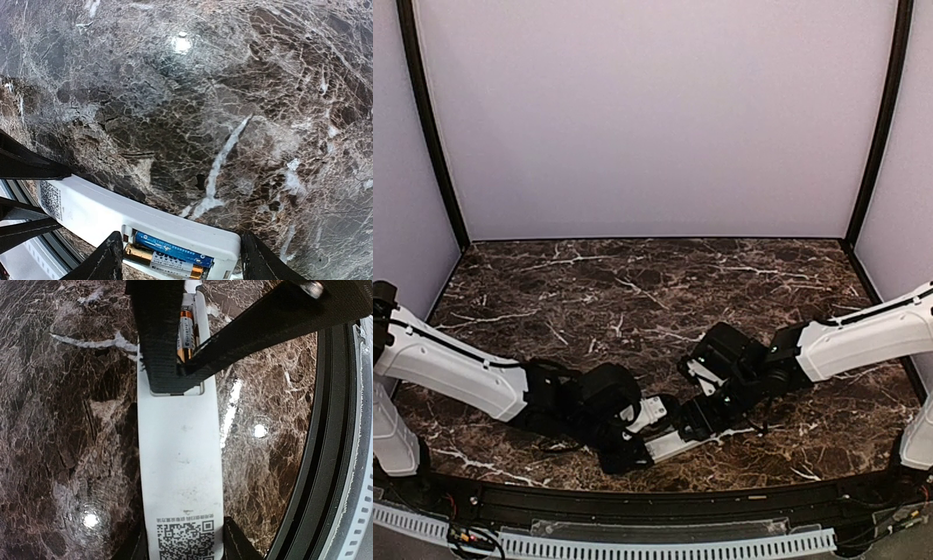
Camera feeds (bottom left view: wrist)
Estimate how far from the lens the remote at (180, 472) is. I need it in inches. Maybe 3.2 inches.
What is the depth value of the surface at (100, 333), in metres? Depth: 0.104 metres.
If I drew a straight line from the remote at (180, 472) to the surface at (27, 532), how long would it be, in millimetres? It comes to 104 millimetres.
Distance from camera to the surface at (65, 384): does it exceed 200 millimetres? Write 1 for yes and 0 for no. 0
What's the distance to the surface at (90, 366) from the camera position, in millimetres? Around 101 millimetres.
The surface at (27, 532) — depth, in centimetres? The camera is 8.2 centimetres from the surface at (27, 532).
